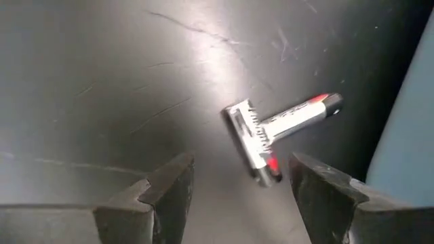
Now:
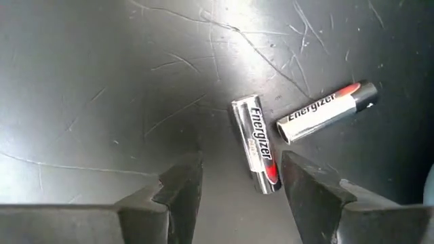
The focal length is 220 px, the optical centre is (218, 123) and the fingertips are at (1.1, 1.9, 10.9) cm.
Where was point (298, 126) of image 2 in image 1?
[277, 127]
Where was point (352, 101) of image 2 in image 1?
[323, 107]
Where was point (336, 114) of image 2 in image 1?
[309, 118]
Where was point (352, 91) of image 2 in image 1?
[322, 99]
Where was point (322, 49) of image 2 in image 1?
[297, 64]
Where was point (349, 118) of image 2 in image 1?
[319, 122]
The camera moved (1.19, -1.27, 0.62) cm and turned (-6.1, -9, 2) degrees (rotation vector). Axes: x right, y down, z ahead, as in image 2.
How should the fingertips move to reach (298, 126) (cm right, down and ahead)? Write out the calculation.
Match in image 1: (277, 127)
Lens distortion: small
Corrected for the turn = (277, 127) rotated by (6.1, 9, -2) degrees = (316, 100)
Parallax in y = 100 - 126 = -26 px
Pixels from centre = 100 - 123 = -23 px
Depth = (focal length * move down - pixels from centre * move ahead) / parallax = (220 * (-1.27) - (-23) * 0.62) / (-26) = (-279.4 - (-14.26)) / (-26) = -265.14 / (-26) = 10.2 cm
Right of the camera = (x - centre x) * depth / focal length = (298 - 218) * 10.2 / 220 = 3.7 cm
Down from the camera = (y - centre y) * depth / focal length = (126 - 123) * 10.2 / 220 = 0.1 cm
Offset = (right, down, depth) - fingertips = (3.7, 0.1, 10.2) - (1.1, 1.9, 10.9) = (2.6, -1.8, -0.7) cm
Between the fingers? no
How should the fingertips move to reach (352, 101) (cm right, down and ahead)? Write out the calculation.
Match in image 1: (323, 107)
Lens distortion: small
Corrected for the turn = (323, 107) rotated by (6.1, 9, -2) degrees = (370, 76)
Parallax in y = 76 - 101 = -25 px
Pixels from centre = 76 - 123 = -47 px
Depth = (focal length * move down - pixels from centre * move ahead) / parallax = (220 * (-1.27) - (-47) * 0.62) / (-25) = (-279.4 - (-29.14)) / (-25) = -250.26 / (-25) = 10.0 cm
Right of the camera = (x - centre x) * depth / focal length = (352 - 218) * 10.0 / 220 = 6.1 cm
Down from the camera = (y - centre y) * depth / focal length = (101 - 123) * 10.0 / 220 = -1.0 cm
Offset = (right, down, depth) - fingertips = (6.1, -1.0, 10.0) - (1.1, 1.9, 10.9) = (5.0, -2.9, -0.9) cm
Between the fingers? no
